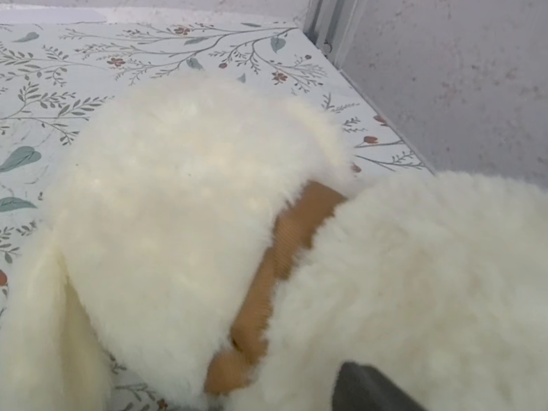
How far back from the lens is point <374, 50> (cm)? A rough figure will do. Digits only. 51
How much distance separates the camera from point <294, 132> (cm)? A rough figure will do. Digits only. 18
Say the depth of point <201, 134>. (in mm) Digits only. 166
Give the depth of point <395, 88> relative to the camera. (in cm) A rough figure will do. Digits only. 50
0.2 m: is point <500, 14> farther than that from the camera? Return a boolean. true
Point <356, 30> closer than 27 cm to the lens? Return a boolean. false
